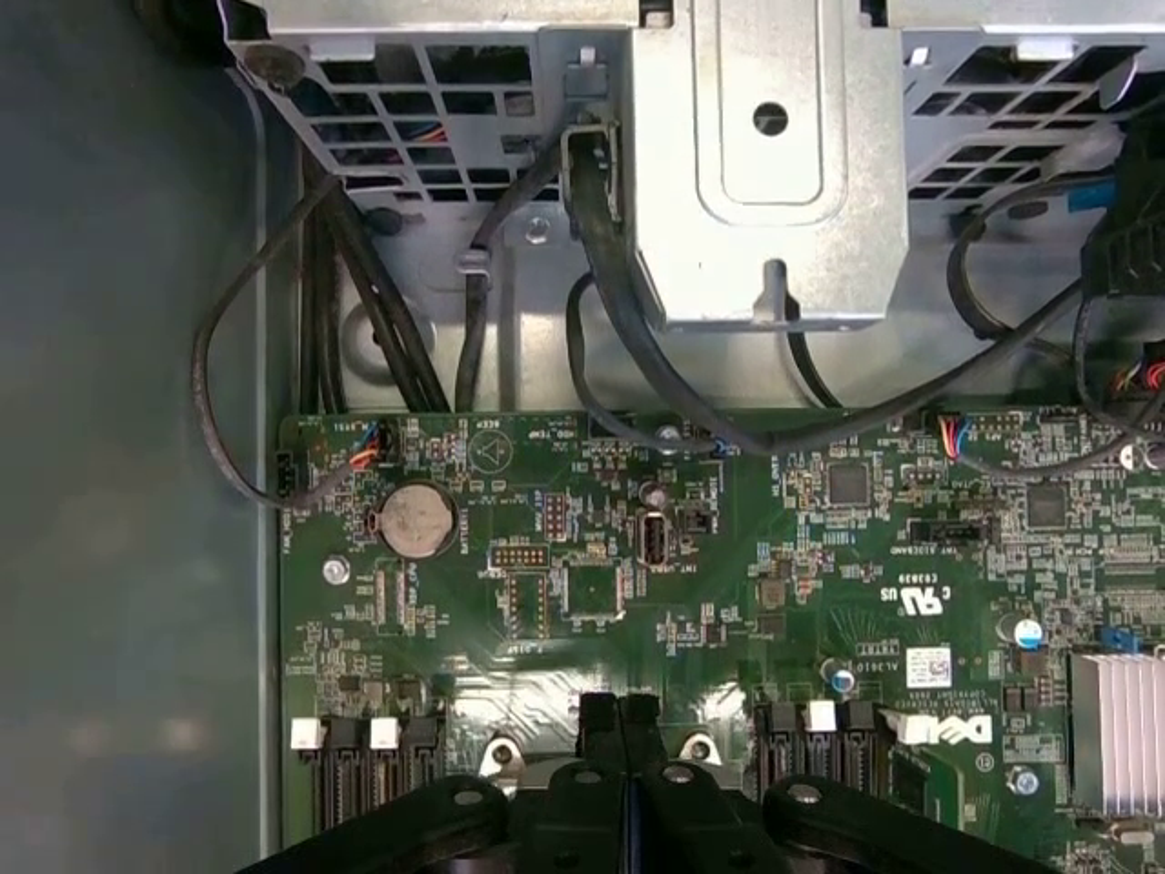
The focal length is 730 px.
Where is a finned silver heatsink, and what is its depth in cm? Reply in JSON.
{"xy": [1118, 691], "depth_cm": 19.6}
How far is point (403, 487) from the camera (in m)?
0.20
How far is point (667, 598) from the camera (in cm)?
20.5
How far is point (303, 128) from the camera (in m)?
0.17
